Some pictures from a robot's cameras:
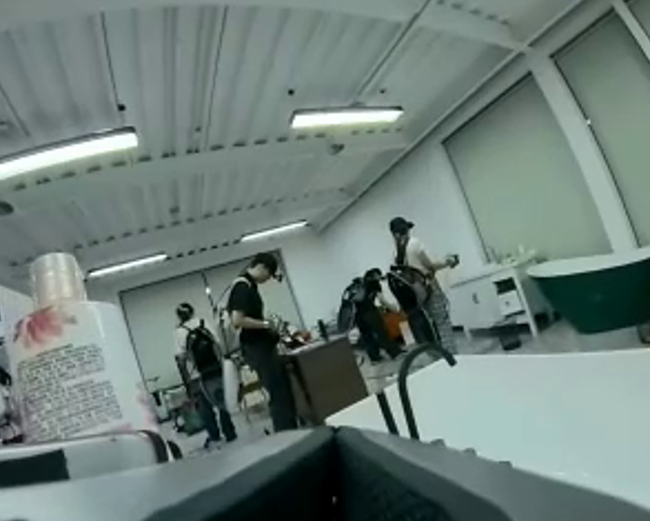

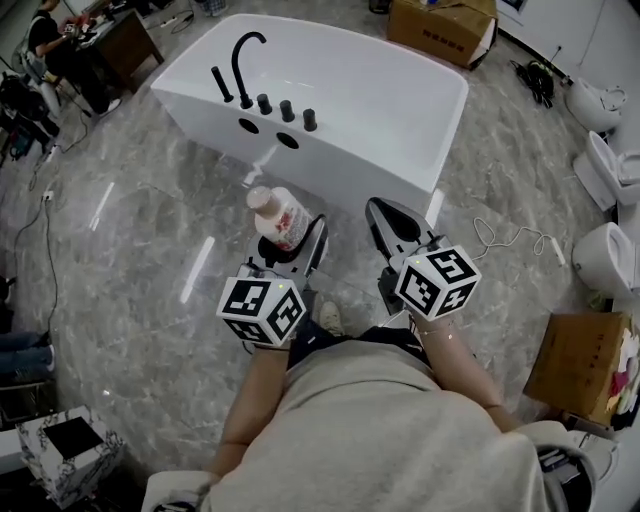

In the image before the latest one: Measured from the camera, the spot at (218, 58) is 222 cm away.
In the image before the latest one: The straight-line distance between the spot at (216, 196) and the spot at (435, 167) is 312 cm.
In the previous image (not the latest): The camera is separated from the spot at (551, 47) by 269 cm.
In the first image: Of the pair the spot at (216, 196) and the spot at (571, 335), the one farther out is the spot at (216, 196).
